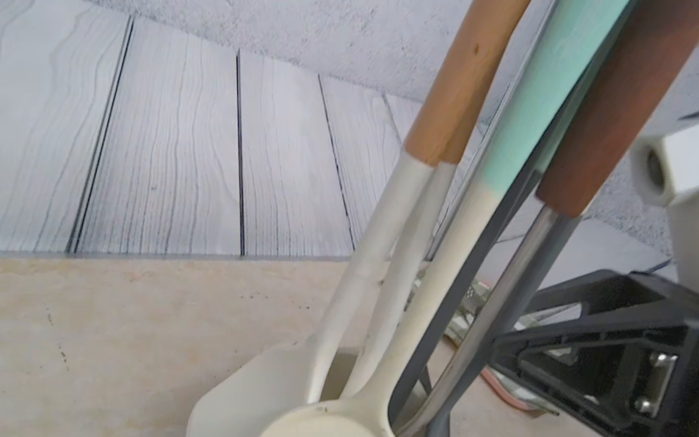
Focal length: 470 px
Input: Work out how far the surface at (664, 321) is from the camera's viewpoint. Measure in inches. Use a full sentence.
Output: The surface at (664, 321) has a depth from the camera of 8.2 inches.
Input: Say the depth of the surface at (688, 215). Measure in inches. Use a full sentence.
Output: The distance from the camera to the surface at (688, 215) is 9.0 inches.
Input: I need the depth offset of the surface at (226, 112) relative to the surface at (681, 250), please. Measure in inches. Use a full sentence.
Output: Along the optical axis, the surface at (226, 112) is offset behind the surface at (681, 250) by 14.2 inches.
Input: Could you work out the distance between the surface at (550, 207) and the surface at (226, 112) in inches? Use a full sentence.
Output: The vector from the surface at (550, 207) to the surface at (226, 112) has a length of 18.7 inches.
Input: So how far away from us is the surface at (82, 349) in this picture in inches? Use a full sentence.
Output: The z-distance from the camera to the surface at (82, 349) is 15.7 inches.
